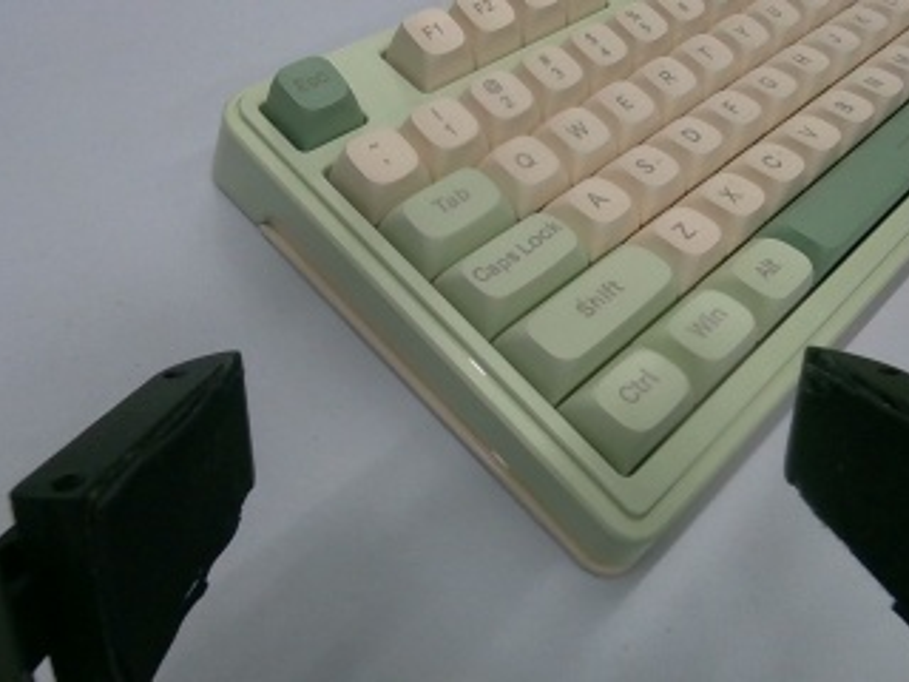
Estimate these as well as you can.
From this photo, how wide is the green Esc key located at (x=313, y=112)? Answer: Roughly 2.0 cm
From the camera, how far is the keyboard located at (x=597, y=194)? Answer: Roughly 14.4 cm
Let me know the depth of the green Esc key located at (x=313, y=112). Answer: Roughly 14.3 cm
